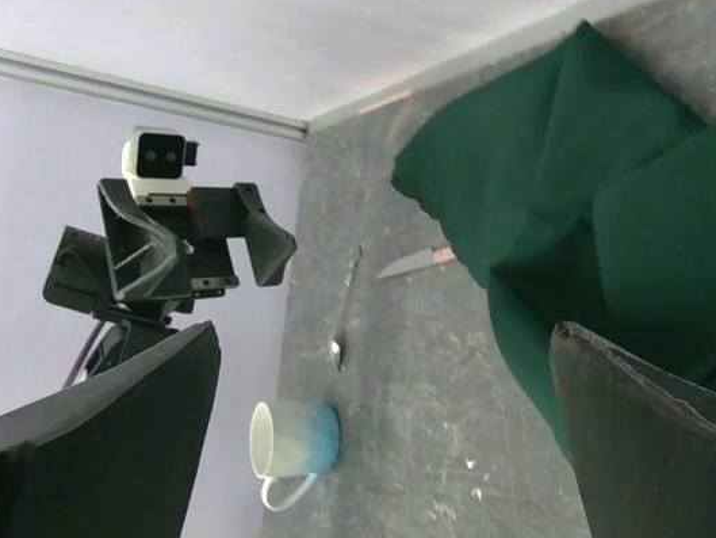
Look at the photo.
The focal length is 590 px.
the point at (575, 412) vs the point at (404, 324) closest	point at (575, 412)
the point at (404, 324) → the point at (451, 117) length (centimetres)	22
distance the point at (575, 412) to the point at (642, 484) (centimetres)	3
the point at (19, 232) depth from viewpoint (centimetres)	85
distance from camera to the point at (642, 484) (centimetres)	9
the point at (360, 327) vs the point at (451, 117) closest	point at (451, 117)
range to the point at (238, 461) (centimetres)	101
the point at (238, 461) to the point at (360, 327) straight line (centimetres)	46
